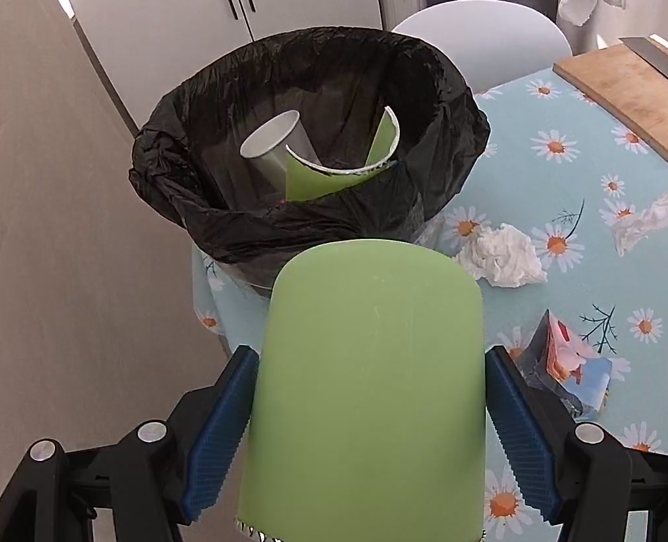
From where the camera stands, is the spot at pixel (393,403) or the black-lined bin at (326,81) closer?
spot at pixel (393,403)
Depth reading at the green paper cup at (370,387) (inches)? Leave out the unit.
3.4
how far apart the black-lined bin at (326,81) and the spot at pixel (113,39)
I need it in inches. Leave out the unit.
41.5
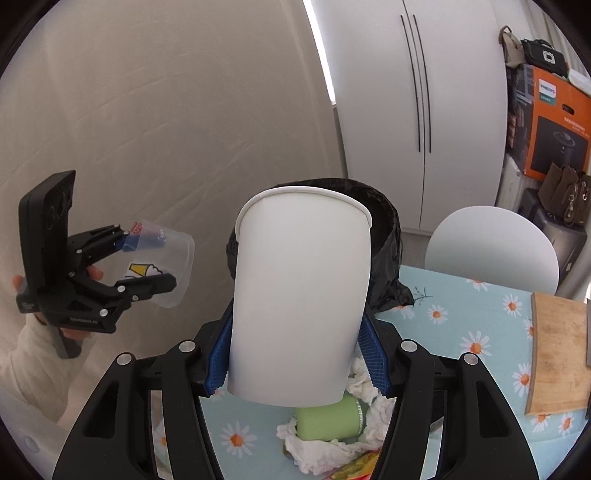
From where the camera stands, is the spot at pixel (197,175) or the white paper cup at (301,295) closer?
white paper cup at (301,295)
Depth reading at the green can at (328,421) (inches)? Leave out the unit.
8.8
how far apart the white paper cup at (301,295) and the spot at pixel (269,181)
I need it in inches. Leave out the unit.
29.1
